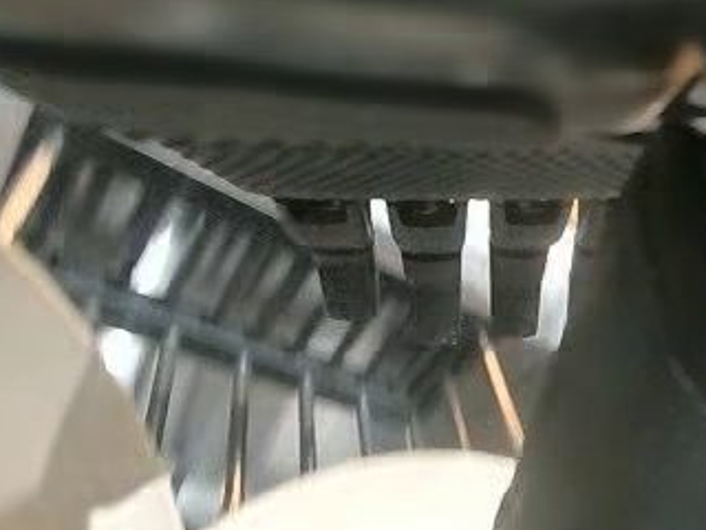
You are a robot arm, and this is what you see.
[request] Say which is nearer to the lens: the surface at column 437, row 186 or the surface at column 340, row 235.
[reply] The surface at column 437, row 186
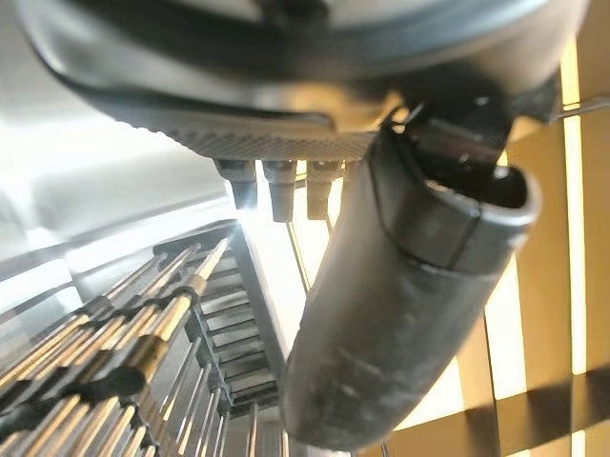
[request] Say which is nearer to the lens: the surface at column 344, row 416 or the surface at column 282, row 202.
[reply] The surface at column 344, row 416
